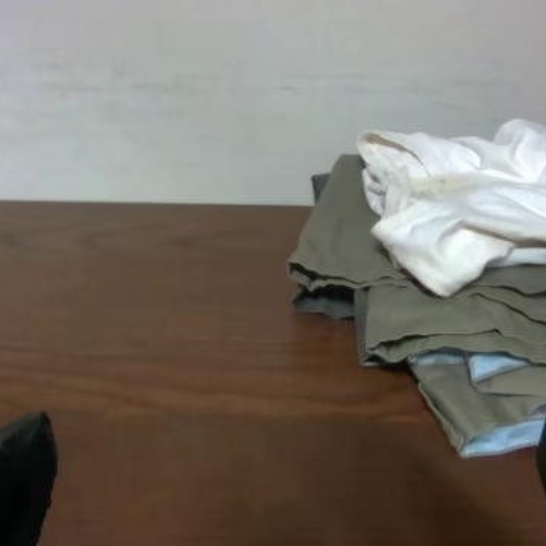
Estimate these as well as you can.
how far forward must the claw go to be level with the white cloth @ (470, 202) 27.7 cm in the pointing direction.
quick check: the white cloth @ (470, 202) left or right of the tool tip right
